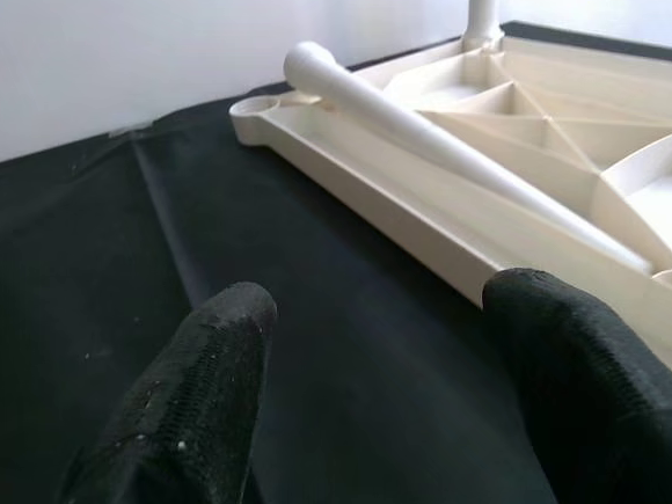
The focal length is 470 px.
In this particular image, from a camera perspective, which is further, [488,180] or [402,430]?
[488,180]

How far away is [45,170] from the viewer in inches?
18.62

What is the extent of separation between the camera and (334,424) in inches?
8.44

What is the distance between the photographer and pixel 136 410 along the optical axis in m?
0.061

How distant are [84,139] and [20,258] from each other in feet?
0.755

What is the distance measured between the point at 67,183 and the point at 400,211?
340 millimetres

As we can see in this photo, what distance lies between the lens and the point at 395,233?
0.287m

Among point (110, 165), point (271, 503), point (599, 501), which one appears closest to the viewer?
point (599, 501)

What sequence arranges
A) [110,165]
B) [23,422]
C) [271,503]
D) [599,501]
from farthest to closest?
[110,165], [23,422], [271,503], [599,501]

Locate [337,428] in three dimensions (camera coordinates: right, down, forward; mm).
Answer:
(1, 79, 213)

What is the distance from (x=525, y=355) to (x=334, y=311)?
7.57 inches

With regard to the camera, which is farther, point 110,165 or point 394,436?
point 110,165

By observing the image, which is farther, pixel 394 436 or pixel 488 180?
pixel 488 180

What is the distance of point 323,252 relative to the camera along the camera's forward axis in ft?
1.032

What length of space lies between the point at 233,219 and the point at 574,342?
1.041ft

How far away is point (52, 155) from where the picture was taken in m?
0.498

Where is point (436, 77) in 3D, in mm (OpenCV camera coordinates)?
(112, -196, 518)

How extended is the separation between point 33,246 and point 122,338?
0.149 meters

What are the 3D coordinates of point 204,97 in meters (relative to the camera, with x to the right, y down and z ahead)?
(-0.162, -0.190, 0.580)

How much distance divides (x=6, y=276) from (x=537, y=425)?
0.375 m

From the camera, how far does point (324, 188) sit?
360 mm

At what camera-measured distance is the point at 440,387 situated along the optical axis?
22.3 cm

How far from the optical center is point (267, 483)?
195 millimetres
